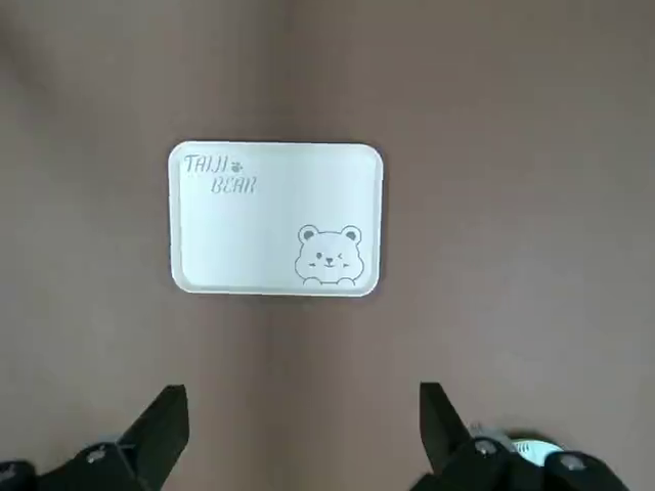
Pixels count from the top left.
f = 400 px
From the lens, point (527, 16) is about 54.6 centimeters away.
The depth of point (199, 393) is 62.3 centimeters.
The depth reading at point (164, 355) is 61.7 centimeters.
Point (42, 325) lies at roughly 61.6 centimeters from the camera.
